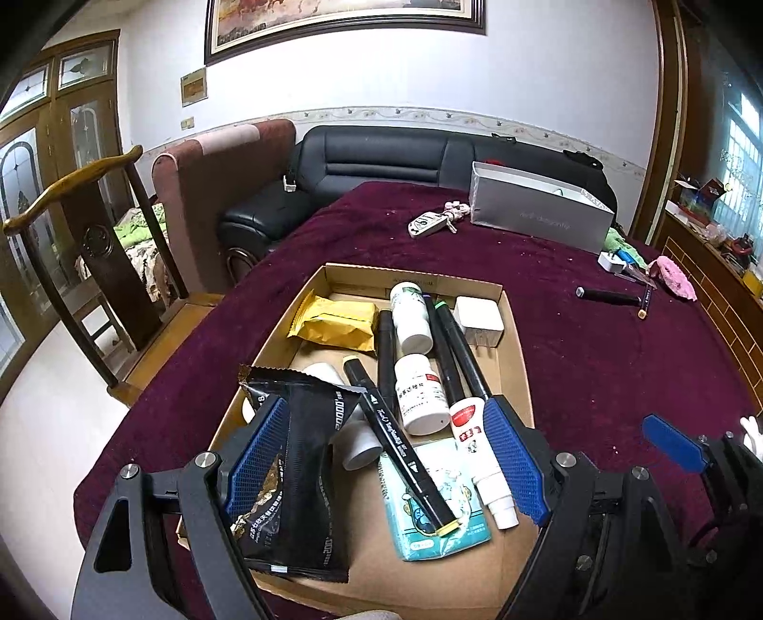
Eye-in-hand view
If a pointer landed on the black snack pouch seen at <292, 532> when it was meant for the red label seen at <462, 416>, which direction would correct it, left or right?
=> Right.
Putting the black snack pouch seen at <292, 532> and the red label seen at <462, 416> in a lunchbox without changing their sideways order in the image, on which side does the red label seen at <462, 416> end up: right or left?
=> Right.
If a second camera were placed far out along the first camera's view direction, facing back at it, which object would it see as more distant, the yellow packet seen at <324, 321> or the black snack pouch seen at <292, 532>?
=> The black snack pouch.
